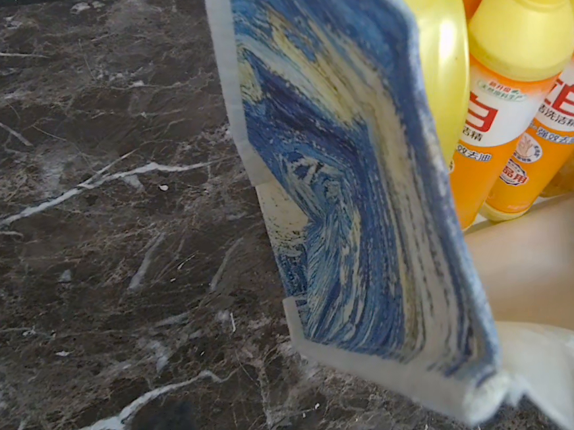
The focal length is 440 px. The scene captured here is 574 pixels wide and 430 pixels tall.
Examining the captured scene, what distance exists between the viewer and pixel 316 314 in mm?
271

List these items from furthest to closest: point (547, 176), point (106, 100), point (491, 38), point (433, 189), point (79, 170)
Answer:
point (106, 100) → point (79, 170) → point (547, 176) → point (491, 38) → point (433, 189)

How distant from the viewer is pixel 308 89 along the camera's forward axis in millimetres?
159

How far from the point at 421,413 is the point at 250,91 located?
22.4cm

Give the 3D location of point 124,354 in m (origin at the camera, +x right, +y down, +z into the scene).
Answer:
(-0.098, 0.083, 0.342)

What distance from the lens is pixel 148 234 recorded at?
37.6 centimetres

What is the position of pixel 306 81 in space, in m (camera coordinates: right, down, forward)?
(0.007, -0.044, 0.157)

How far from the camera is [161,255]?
0.367 m

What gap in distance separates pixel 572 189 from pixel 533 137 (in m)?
0.130

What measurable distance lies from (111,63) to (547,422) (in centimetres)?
45.4

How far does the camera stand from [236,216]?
0.375 metres

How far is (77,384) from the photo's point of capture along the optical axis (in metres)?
0.338

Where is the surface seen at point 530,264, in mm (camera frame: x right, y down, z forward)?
(183, 37, 305)

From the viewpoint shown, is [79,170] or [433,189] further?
[79,170]

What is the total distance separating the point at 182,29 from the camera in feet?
1.521

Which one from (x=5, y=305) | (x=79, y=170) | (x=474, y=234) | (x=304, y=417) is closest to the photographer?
(x=304, y=417)

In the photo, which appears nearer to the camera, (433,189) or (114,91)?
(433,189)

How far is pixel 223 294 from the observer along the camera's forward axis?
0.350 meters

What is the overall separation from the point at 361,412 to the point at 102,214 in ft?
0.772

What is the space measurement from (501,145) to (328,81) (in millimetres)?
132

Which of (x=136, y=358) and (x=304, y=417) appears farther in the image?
(x=136, y=358)

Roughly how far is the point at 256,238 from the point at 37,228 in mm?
153

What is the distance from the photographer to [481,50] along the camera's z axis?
0.585ft
